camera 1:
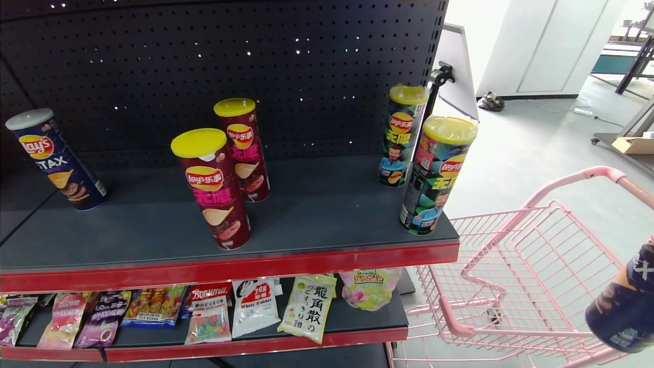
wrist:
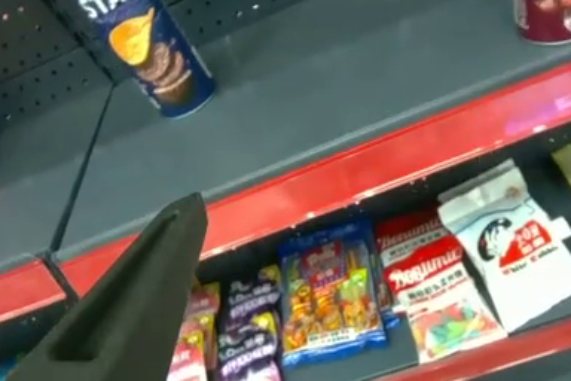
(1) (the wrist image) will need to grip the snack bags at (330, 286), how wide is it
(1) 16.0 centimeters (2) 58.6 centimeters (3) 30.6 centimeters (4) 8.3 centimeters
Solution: 1
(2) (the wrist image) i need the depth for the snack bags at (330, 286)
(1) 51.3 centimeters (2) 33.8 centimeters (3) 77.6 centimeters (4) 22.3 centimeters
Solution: 3
